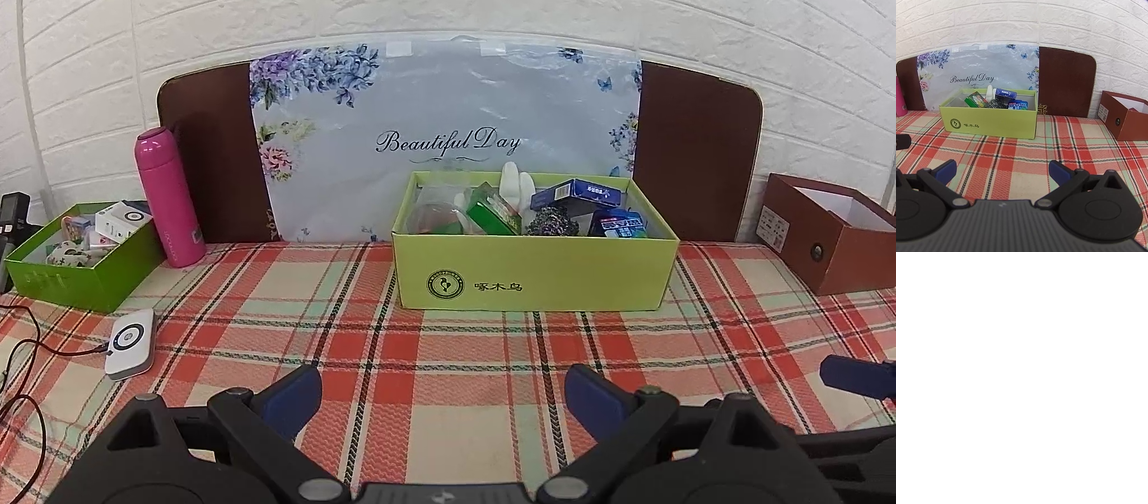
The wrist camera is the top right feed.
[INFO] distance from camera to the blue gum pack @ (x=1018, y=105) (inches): 14.9
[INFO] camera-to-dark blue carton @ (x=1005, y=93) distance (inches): 14.7
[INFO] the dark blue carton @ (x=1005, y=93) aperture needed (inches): 2.1
